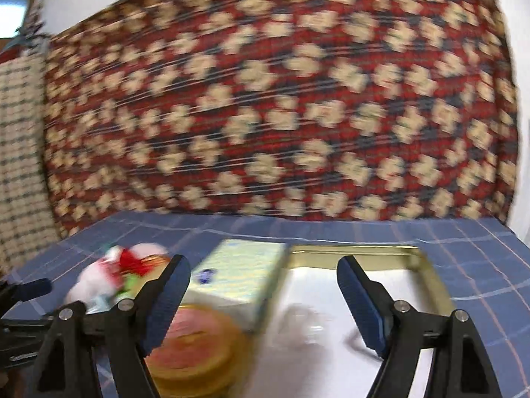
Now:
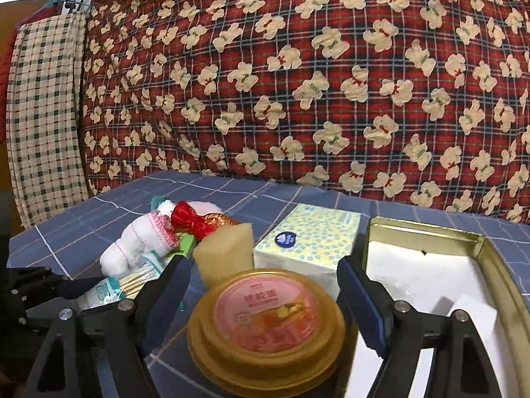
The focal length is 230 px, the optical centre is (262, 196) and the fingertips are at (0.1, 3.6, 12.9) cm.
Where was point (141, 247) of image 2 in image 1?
[92, 291]
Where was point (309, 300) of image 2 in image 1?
[214, 328]
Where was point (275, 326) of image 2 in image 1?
[182, 349]
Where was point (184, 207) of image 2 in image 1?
[128, 252]
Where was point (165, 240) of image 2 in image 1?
[112, 283]
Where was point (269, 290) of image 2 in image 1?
[181, 321]
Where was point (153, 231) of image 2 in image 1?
[101, 276]
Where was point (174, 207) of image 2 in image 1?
[121, 252]
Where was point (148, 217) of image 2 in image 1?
[96, 264]
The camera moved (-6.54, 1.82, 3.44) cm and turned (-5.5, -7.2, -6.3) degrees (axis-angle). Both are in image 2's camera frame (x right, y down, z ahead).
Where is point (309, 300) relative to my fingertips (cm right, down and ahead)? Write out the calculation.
In image 1: (214, 328)
Lens distortion: too large to triangulate
Depth ≈ 15.5 cm
Right of the camera ≈ 3.5 cm
Down from the camera ≈ 7.6 cm
From the fingertips = (right, down, depth) - fingertips = (3.5, 7.6, 15.5) - (0.1, 3.6, 12.9) = (3.4, 4.0, 2.6) cm
Between the fingers? no
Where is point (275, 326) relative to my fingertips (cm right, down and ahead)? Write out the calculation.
In image 1: (182, 349)
Lens distortion: too large to triangulate
Depth ≈ 13.4 cm
Right of the camera ≈ 0.9 cm
Down from the camera ≈ 8.6 cm
From the fingertips = (right, down, depth) - fingertips = (0.9, 8.6, 13.4) - (0.1, 3.6, 12.9) = (0.8, 5.0, 0.5) cm
Between the fingers? no
